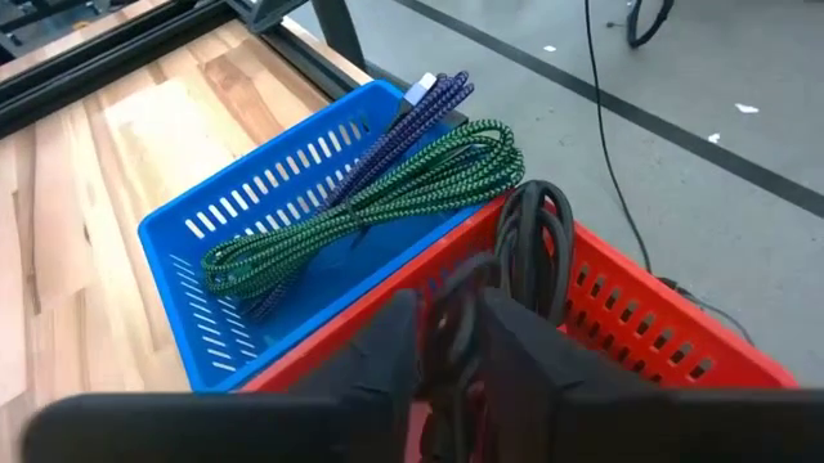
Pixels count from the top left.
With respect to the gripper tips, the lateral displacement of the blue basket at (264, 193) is 9 centimetres left.
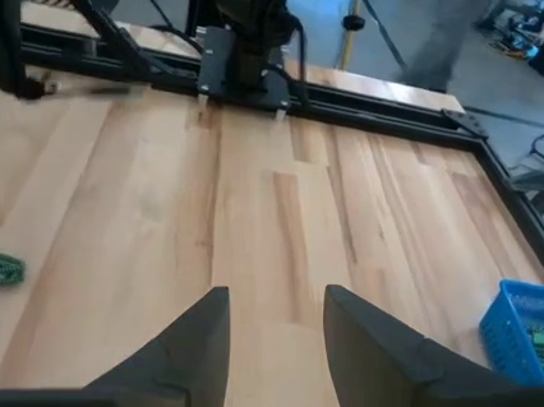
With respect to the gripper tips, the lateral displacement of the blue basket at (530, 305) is 25 centimetres right.
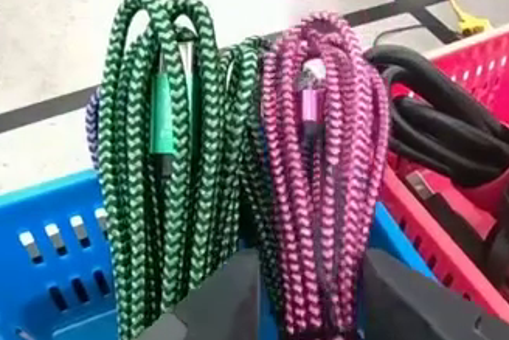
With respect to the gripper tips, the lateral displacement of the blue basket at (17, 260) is 8 centimetres left.
